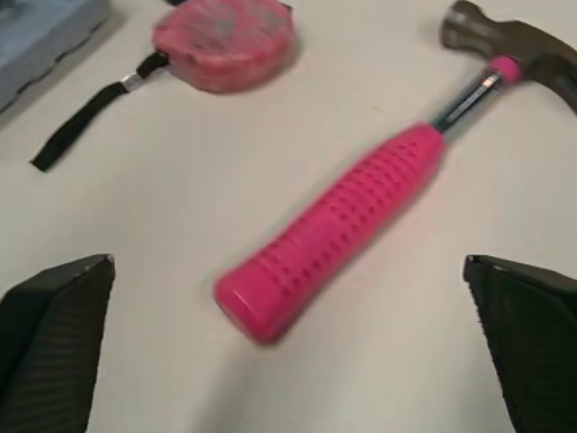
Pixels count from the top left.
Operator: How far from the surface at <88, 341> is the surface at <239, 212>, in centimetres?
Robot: The real-world distance between the surface at <239, 212> and the surface at <88, 341> is approximately 10.3 cm.
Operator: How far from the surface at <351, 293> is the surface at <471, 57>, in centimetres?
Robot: The real-world distance between the surface at <471, 57> and the surface at <351, 293> is approximately 12.2 cm.
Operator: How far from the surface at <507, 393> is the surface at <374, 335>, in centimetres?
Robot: The real-world distance between the surface at <374, 335> and the surface at <507, 393> is approximately 6.3 cm.
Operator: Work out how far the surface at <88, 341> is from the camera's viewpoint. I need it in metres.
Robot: In this image, the depth of the surface at <88, 341> is roughly 0.082 m.
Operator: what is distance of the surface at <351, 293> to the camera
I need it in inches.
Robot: Measured from the camera, the surface at <351, 293> is 6.3 in away.
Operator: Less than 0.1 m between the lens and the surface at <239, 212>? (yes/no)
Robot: No.
